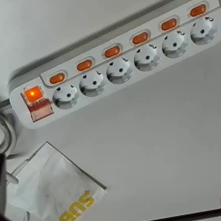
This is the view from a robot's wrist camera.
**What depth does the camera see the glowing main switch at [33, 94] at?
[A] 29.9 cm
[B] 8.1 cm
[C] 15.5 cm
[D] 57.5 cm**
D

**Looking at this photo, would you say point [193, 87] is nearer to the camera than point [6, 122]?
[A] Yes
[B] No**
B

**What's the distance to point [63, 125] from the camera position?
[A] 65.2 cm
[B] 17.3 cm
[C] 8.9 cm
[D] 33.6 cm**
A

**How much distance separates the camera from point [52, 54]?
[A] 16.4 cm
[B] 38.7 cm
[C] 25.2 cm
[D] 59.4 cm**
D

